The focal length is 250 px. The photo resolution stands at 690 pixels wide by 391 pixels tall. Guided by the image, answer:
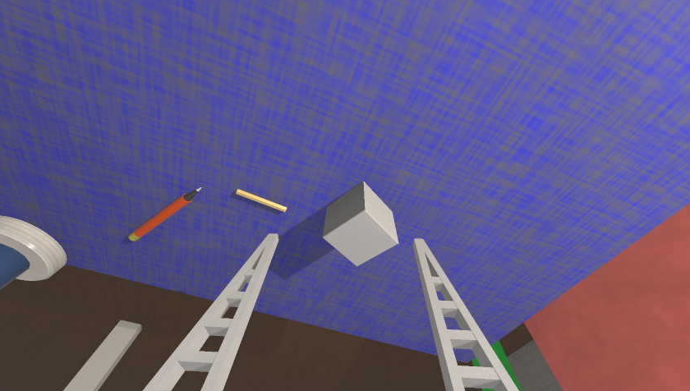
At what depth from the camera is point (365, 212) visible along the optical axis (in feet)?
0.68

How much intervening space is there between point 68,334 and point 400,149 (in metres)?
2.75

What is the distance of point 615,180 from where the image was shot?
0.24m

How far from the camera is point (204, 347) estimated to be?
1830 mm

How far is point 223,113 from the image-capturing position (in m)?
0.22

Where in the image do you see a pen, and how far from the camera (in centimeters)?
(163,215), 26.6 centimeters

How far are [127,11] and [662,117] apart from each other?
414 mm

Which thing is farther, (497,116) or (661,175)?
(661,175)

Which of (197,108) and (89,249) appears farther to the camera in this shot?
(89,249)

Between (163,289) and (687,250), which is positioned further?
(163,289)

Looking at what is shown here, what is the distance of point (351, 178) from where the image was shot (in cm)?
24.5

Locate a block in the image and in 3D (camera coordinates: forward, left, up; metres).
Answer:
(360, 225), at (0.215, -0.013, -0.025)

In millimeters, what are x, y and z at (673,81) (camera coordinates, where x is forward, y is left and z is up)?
(190, -246, 85)

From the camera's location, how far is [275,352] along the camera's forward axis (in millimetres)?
1839

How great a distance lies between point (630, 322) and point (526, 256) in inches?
12.55

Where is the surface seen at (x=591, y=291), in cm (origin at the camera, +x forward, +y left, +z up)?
(48.1, -46.7, -18.0)

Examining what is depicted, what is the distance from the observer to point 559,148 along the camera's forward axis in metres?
0.22

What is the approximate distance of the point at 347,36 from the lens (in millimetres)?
182

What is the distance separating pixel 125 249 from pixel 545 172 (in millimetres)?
465
